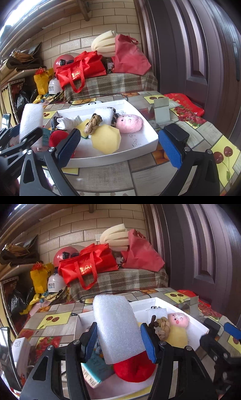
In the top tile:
Comparing the pink plush at <129, 123> with the yellow sponge at <106, 140>, the object at greater depth is the pink plush.
The true width of the pink plush at <129, 123> is 7 centimeters.
